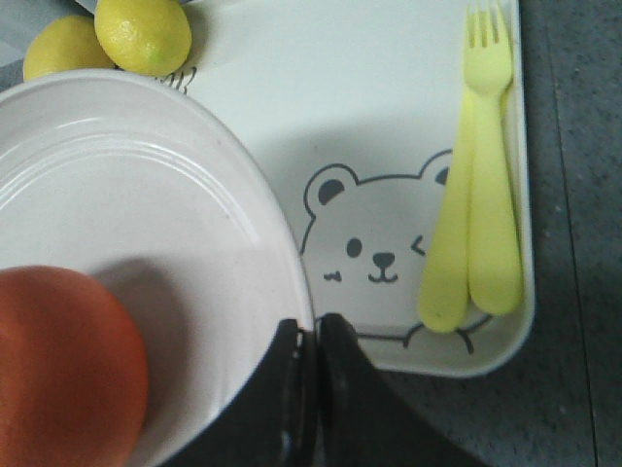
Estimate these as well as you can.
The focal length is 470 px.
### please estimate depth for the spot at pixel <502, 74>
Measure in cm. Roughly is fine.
23 centimetres

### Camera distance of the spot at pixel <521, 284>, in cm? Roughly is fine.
20 centimetres

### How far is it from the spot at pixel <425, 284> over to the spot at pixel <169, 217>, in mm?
121 millimetres

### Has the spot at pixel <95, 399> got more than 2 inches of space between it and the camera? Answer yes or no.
Yes

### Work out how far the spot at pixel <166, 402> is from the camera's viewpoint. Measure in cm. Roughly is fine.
15 centimetres

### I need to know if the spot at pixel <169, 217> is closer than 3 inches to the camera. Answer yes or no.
No

